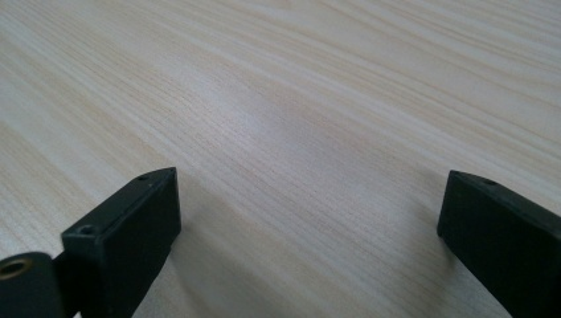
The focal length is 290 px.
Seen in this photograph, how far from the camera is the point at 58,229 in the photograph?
100 millimetres

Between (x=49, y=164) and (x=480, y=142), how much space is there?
0.566ft

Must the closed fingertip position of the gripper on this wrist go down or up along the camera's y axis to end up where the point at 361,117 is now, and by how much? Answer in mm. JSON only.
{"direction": "up", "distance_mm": 24}

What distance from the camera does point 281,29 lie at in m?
0.15

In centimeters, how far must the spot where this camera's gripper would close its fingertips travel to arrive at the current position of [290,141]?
1.5

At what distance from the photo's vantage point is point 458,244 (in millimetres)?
79

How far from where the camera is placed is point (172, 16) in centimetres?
15.2

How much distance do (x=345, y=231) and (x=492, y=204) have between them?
0.148 feet

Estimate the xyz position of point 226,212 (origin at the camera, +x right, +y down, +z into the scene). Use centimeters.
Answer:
(-1.9, 1.9, 10.4)

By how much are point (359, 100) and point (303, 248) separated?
2.71 inches

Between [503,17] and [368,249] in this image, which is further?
[503,17]

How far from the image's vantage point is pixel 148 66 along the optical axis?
13.5 centimetres

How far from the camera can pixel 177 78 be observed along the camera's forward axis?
0.13 metres

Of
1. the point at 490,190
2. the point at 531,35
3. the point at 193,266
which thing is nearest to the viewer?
the point at 490,190

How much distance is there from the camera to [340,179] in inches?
4.32

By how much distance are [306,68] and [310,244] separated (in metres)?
0.08

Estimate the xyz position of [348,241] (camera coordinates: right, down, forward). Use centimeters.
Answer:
(2.4, 2.9, 9.9)

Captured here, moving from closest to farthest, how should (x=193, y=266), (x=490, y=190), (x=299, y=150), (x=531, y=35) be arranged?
(x=490, y=190)
(x=193, y=266)
(x=299, y=150)
(x=531, y=35)

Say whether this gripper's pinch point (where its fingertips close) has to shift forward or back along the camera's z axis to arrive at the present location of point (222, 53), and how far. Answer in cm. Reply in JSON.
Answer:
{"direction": "forward", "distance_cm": 2.7}

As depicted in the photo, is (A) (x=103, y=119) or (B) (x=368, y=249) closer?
(B) (x=368, y=249)

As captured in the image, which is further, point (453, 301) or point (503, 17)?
point (503, 17)

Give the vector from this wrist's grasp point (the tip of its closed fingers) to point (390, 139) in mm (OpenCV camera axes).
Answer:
(37, -14, 5)

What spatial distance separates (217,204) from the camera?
0.10 metres

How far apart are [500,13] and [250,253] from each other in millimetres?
177

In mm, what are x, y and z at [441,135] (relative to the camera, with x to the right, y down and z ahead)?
(67, -10, 119)

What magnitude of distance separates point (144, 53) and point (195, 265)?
0.340 ft

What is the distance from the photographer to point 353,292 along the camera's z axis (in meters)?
0.09
